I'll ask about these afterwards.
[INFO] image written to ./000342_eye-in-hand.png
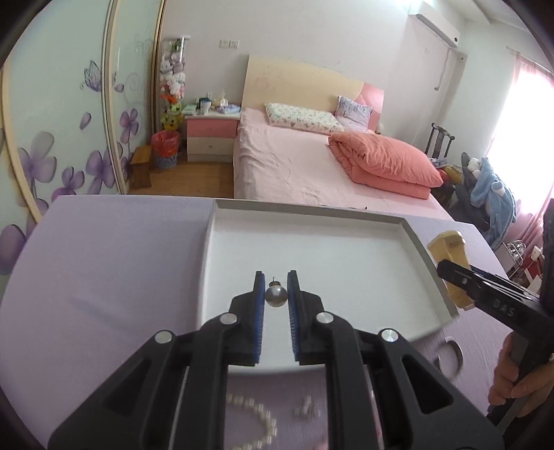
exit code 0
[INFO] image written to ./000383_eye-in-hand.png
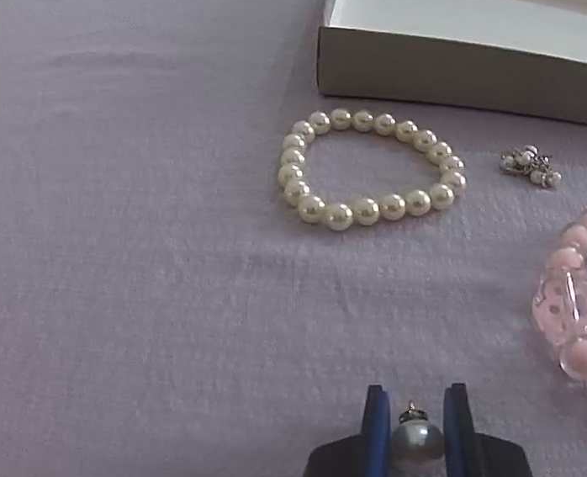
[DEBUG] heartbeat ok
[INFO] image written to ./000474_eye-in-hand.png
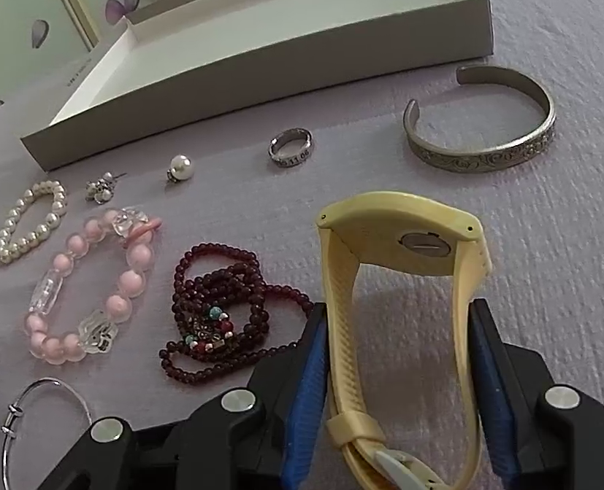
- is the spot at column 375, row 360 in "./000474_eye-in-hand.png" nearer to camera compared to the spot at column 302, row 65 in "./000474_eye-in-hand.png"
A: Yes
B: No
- A
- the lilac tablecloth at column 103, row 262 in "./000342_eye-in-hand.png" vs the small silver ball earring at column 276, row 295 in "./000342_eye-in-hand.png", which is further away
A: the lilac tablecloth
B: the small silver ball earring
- A
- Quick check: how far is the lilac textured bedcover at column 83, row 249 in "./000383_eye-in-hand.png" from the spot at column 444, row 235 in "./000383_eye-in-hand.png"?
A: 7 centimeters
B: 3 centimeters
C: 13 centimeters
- C
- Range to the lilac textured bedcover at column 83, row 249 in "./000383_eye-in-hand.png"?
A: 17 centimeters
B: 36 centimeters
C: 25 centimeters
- A
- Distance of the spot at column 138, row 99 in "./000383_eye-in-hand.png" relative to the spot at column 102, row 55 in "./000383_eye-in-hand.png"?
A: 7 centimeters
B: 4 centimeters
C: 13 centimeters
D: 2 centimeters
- A
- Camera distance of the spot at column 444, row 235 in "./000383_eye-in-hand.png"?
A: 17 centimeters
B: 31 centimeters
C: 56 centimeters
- A
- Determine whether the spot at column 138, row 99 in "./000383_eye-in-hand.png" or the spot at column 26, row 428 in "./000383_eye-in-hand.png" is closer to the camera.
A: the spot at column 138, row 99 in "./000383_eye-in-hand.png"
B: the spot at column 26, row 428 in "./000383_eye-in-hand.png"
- B
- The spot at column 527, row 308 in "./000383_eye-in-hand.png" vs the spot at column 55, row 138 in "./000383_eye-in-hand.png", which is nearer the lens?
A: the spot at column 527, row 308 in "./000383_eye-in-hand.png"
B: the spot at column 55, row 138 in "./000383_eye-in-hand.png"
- A
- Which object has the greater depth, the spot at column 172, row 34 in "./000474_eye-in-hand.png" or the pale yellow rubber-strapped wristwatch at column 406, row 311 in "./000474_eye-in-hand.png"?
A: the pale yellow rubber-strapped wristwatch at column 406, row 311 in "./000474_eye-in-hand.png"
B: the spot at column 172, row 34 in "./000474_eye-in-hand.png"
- B
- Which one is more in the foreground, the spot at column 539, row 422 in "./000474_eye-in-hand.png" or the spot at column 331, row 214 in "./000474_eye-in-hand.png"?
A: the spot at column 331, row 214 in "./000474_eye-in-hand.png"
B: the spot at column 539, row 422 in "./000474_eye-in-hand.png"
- B
